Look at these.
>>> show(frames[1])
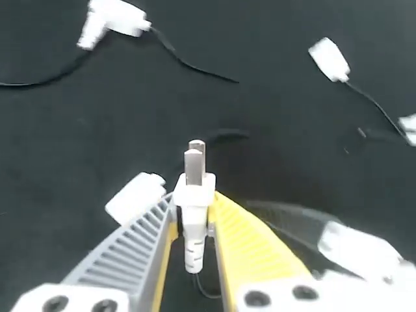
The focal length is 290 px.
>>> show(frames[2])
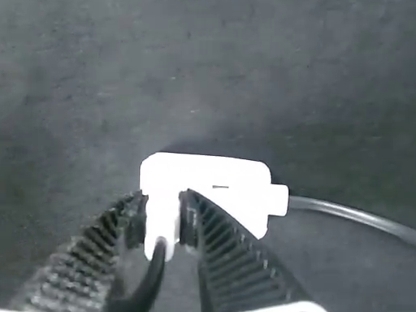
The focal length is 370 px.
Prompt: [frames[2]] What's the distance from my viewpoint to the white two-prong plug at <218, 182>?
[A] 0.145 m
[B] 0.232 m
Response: A

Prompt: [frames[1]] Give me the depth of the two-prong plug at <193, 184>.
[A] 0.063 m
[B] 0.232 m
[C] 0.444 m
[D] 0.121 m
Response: D

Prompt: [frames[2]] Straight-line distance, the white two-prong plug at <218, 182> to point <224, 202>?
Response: 0.008 m

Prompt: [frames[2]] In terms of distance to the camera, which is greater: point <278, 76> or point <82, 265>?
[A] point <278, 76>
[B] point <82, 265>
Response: A

